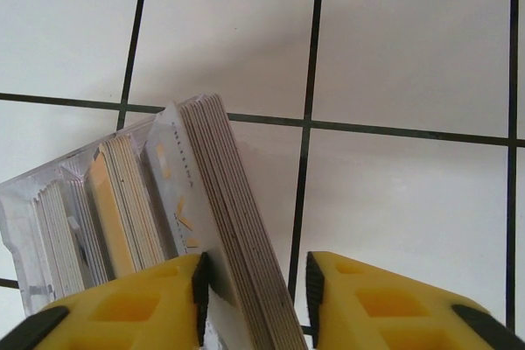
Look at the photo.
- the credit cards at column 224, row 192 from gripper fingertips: 2.8cm
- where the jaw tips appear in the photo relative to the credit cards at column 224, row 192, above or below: below
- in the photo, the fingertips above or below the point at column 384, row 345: above
